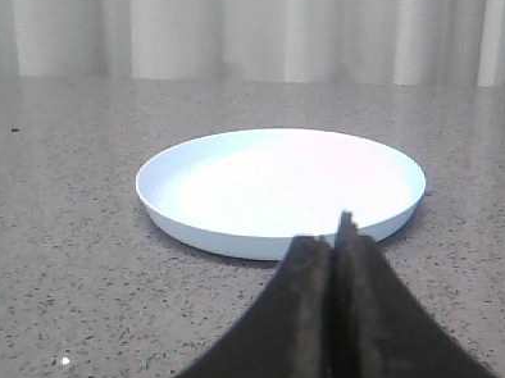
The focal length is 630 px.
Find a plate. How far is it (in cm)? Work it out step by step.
Location: (233, 194)
Edges: (137, 194), (422, 194)
Size in pixels = 422 − 137 = 285 px
Physical size ≈ 17.3 cm
Distance from the camera = focal length × physical size ÷ size in pixels = 630 × 17.3 ÷ 285 = 38.2 cm
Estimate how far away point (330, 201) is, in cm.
41.6
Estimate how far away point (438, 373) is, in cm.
7.3
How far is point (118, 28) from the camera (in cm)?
73.5
